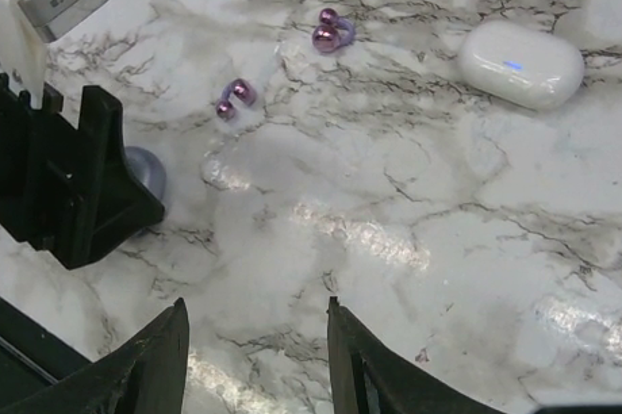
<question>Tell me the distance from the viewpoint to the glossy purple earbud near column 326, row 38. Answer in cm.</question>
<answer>Around 34.2 cm.</answer>
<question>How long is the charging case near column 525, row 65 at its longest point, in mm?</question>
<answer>Roughly 66 mm at its longest.</answer>
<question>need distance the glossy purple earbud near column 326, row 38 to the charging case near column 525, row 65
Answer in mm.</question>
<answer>My estimate is 123 mm.</answer>
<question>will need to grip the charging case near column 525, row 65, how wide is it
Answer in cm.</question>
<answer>Close to 3.9 cm.</answer>
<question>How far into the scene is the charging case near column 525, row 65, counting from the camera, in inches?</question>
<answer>The depth is 11.2 in.</answer>
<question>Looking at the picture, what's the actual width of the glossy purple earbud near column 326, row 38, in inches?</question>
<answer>Just about 1.0 in.</answer>
